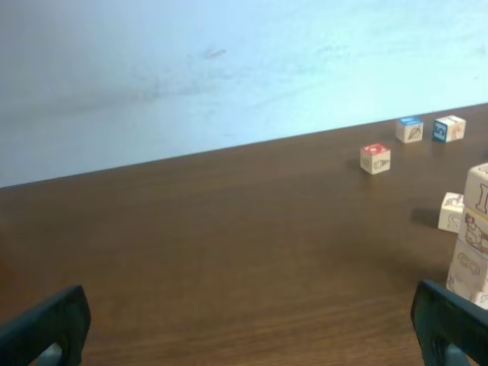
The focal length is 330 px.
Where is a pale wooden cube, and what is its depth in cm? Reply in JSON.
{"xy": [375, 153], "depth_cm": 45.2}
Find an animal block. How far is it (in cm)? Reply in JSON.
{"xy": [449, 125], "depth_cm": 49.1}
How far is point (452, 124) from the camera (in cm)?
49.1
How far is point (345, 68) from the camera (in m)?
0.562
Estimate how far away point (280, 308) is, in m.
0.297
